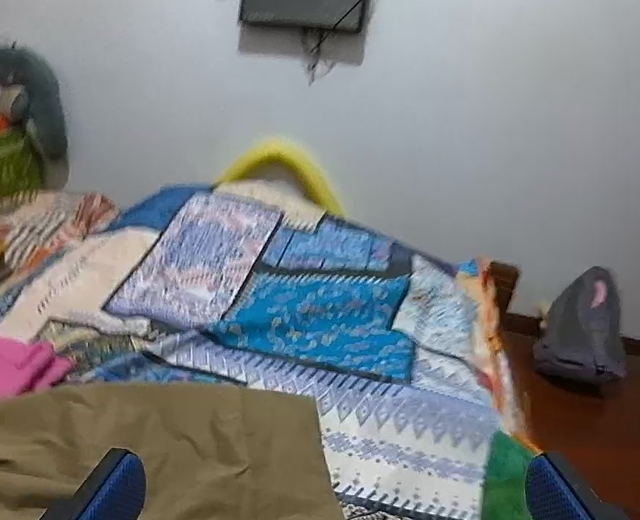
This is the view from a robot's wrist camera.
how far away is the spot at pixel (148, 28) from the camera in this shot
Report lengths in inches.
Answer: Approximately 56.7 in.
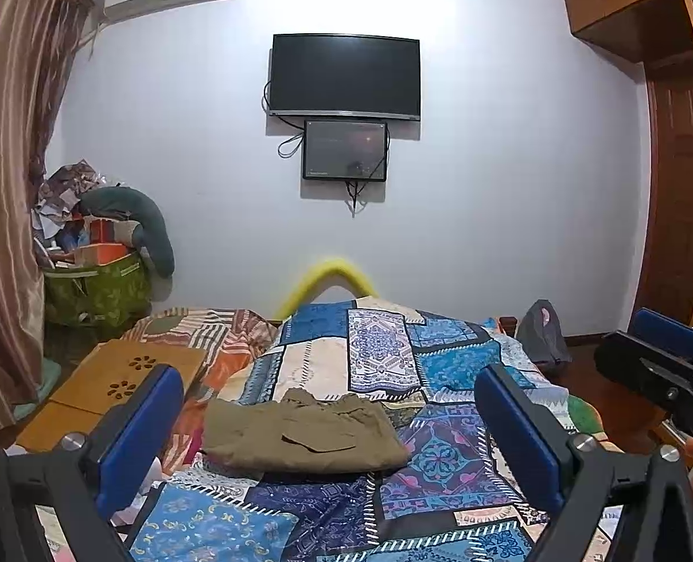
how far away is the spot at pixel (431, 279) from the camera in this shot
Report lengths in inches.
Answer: Approximately 73.4 in.
